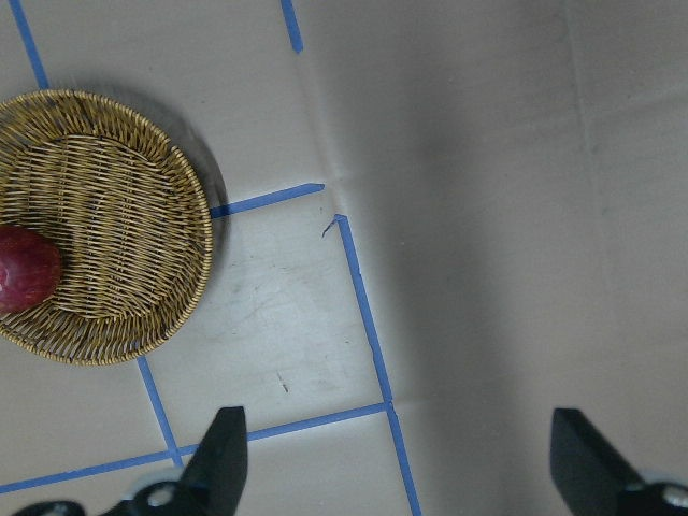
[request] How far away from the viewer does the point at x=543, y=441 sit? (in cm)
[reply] 54.2 cm
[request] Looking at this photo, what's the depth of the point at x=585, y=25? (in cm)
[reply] 44.1 cm
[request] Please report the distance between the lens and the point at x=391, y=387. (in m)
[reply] 0.529 m
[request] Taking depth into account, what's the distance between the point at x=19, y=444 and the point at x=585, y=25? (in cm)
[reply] 71.3 cm
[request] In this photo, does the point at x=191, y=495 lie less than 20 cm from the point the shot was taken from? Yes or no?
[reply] yes
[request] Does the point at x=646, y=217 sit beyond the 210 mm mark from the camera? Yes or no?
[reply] yes
